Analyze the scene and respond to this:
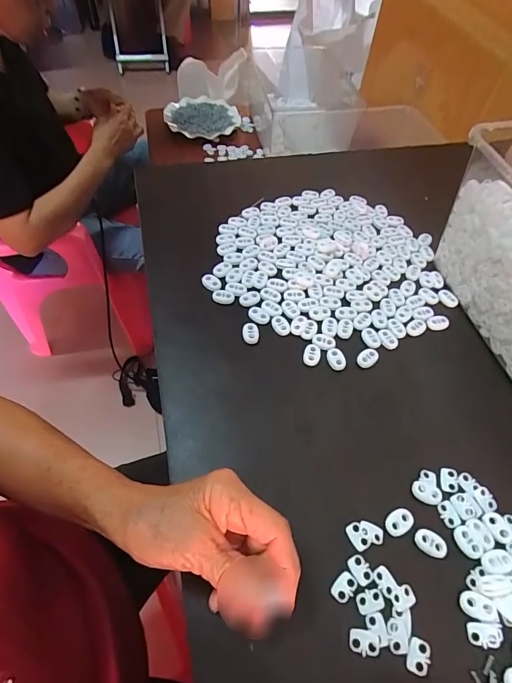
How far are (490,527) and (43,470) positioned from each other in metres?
0.339

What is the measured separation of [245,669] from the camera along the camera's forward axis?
9.62 inches

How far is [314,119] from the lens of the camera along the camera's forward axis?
0.791m

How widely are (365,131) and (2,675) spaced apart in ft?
3.274

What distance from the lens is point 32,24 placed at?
694 mm

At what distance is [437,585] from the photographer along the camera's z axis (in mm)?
274

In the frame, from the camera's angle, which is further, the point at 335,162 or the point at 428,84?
the point at 428,84

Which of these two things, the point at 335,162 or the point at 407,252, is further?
the point at 335,162

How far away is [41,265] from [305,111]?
0.708 meters

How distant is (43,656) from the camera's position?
0.247 metres

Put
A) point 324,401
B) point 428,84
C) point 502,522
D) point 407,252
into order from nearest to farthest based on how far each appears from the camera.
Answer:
1. point 502,522
2. point 324,401
3. point 407,252
4. point 428,84

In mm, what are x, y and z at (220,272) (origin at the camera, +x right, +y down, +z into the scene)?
(-38, -74, 419)

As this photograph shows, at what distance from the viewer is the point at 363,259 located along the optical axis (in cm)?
43.9

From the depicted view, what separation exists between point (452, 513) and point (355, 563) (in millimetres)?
88

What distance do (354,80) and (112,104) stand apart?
76.3 cm

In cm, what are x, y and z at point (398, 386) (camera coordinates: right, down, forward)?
(13.7, 4.3, 37.1)

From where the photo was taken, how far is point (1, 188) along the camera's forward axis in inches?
31.09

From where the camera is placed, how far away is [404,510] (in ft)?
0.967

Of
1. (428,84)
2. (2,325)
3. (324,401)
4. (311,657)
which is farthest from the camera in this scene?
(2,325)

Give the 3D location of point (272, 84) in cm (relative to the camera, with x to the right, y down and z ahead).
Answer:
(5.8, -89.9, 135.8)

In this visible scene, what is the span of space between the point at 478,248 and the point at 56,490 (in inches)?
16.60

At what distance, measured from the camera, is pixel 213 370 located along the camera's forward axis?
1.215ft

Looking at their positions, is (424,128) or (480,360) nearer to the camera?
(480,360)
